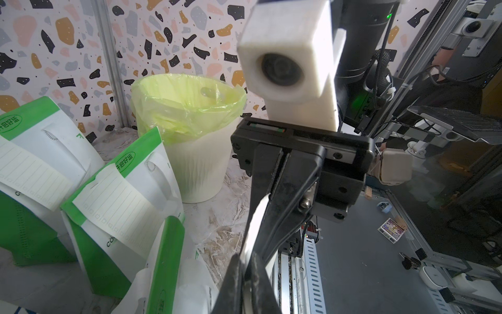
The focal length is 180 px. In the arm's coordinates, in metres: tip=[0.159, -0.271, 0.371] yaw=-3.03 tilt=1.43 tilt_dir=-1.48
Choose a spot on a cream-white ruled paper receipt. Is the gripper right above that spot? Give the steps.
Cream-white ruled paper receipt: pixel (110, 203)
Where the gripper would land: (248, 263)
Gap right in the picture ≈ -0.170 m
Gap up in the picture ≈ 0.120 m
Picture right, in the arm's axes = (cos(yaw), sin(yaw)) = (cos(-3.03), sin(-3.03)) = (-0.994, -0.111)
Picture up, in the arm's axes = (-sin(yaw), cos(yaw)) = (0.111, -0.994)
Move = gap right × picture right + gap up × picture up = -0.170 × (-0.994, -0.111) + 0.120 × (0.111, -0.994) = (0.182, -0.100) m
Target = tip + move = (0.159, -0.271) + (0.182, -0.100) = (0.341, -0.371) m
Distance to move = √(0.182² + (-0.100)²) = 0.208 m
Lined up (within 0.02 m)? 0.208 ≥ 0.02, so no
